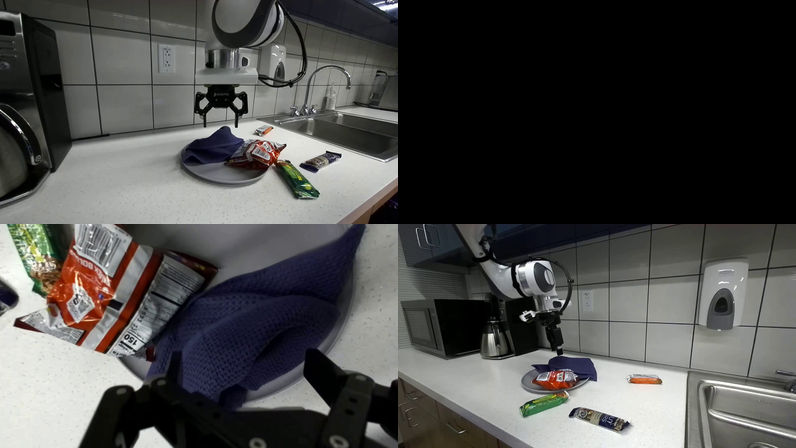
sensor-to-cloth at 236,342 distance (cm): 18.2
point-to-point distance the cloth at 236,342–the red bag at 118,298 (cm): 10.0
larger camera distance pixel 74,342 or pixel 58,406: pixel 58,406
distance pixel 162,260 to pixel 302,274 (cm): 11.9
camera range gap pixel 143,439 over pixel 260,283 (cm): 15.0
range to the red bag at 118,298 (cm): 18.0
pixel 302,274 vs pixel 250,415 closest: pixel 250,415
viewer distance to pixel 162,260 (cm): 18.3
